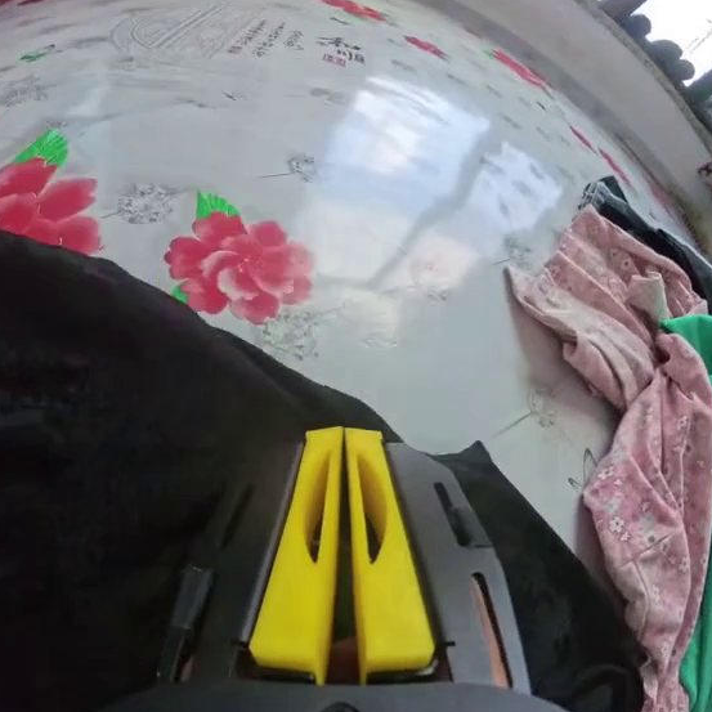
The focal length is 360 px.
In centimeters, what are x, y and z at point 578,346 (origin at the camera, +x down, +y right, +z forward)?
(-1.4, 16.7, 24.9)

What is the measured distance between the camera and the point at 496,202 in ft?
1.133

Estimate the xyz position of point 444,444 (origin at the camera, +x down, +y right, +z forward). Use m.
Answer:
(0.049, 0.051, 0.198)

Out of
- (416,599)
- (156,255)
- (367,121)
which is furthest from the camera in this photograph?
(367,121)

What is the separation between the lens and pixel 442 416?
0.206 metres

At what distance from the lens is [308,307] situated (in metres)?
0.202

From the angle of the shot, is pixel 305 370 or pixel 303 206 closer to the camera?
pixel 305 370

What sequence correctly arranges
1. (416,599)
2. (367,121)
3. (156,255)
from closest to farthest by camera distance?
(416,599), (156,255), (367,121)

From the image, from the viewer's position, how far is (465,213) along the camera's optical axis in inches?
12.20

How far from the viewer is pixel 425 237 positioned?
0.270 metres

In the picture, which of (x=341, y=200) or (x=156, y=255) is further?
(x=341, y=200)

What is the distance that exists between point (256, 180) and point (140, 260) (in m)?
0.099

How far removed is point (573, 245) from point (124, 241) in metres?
0.392

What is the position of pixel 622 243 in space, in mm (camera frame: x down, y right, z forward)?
(-138, 291, 339)

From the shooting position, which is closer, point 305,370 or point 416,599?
point 416,599

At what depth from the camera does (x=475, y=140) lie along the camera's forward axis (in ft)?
1.319

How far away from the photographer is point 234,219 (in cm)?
21.1

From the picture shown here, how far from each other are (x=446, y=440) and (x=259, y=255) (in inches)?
5.93

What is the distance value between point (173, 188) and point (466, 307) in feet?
0.688

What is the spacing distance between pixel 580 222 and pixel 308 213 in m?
0.302

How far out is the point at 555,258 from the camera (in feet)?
0.991

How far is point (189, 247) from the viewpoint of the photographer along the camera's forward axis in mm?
191

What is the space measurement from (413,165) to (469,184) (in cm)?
6.3
